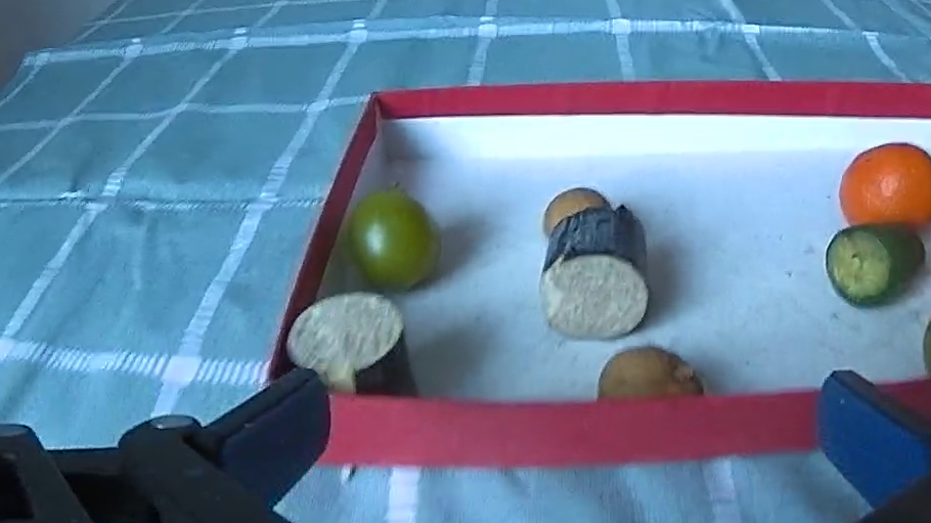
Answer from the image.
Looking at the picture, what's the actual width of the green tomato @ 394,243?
3.1 centimeters
